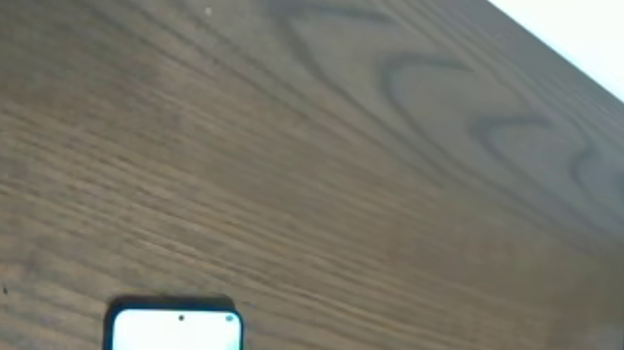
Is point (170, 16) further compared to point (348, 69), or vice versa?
point (348, 69)

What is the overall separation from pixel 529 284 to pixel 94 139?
0.374 m

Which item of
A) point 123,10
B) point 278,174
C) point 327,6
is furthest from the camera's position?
point 327,6

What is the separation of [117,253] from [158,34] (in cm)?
11.5

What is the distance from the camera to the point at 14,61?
10.56 inches

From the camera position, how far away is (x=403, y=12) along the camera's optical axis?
1.500 feet

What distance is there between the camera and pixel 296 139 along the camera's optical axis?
0.376 m

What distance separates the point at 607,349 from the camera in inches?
23.49

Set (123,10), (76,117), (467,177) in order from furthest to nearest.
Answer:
1. (467,177)
2. (123,10)
3. (76,117)

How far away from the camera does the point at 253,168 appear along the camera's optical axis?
1.155 ft

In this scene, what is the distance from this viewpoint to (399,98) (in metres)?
0.444

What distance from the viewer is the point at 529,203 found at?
538 millimetres

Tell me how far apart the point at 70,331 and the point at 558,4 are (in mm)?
435

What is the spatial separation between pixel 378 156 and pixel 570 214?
238 mm

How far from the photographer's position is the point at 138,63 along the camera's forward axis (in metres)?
0.312

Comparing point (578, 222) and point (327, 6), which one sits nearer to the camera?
point (327, 6)

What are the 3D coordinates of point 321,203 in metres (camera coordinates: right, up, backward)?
(0.004, -0.017, -0.384)

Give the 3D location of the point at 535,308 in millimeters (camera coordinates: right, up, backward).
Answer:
(172, -106, -526)

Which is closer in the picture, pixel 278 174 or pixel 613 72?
pixel 278 174

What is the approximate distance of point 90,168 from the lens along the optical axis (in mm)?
286

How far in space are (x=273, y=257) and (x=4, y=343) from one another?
0.154m

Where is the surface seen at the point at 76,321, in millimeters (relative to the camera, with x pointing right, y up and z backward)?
(-107, -66, -271)

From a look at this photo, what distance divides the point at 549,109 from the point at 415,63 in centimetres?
17.0
